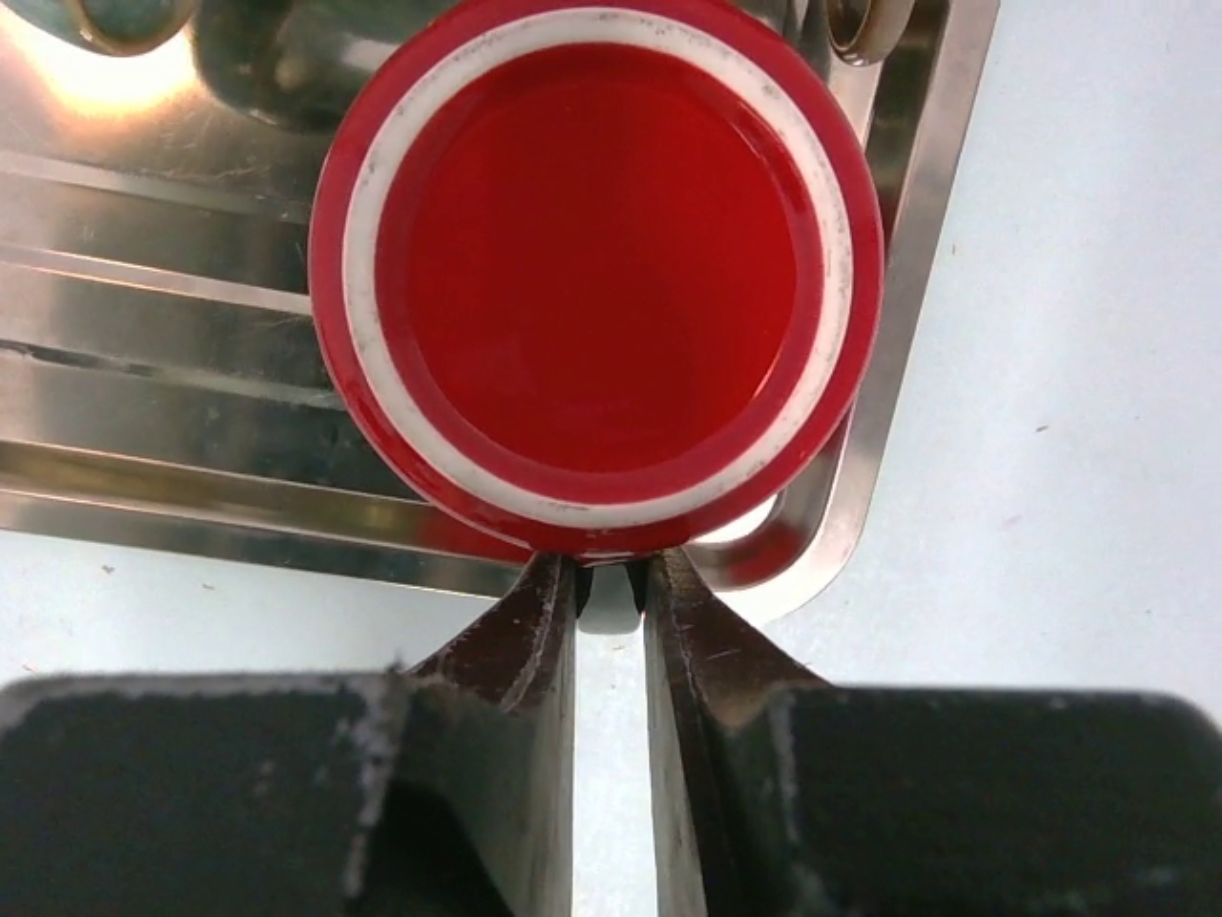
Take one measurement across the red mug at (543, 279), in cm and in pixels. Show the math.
True size ≈ 8.5 cm
Opposite edges: (310, 279), (881, 279)
Apparent size = 881 − 310 = 571 px
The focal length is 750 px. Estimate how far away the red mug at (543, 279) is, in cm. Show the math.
Depth = focal length × true size / apparent size = 750 × 8.5 / 571 = 11.2 cm
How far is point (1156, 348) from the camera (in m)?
0.199
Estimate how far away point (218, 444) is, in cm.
18.9
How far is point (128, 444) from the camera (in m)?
0.187
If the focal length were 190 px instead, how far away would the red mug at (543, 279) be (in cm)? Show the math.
Depth = focal length × true size / apparent size = 190 × 8.5 / 571 = 2.8 cm
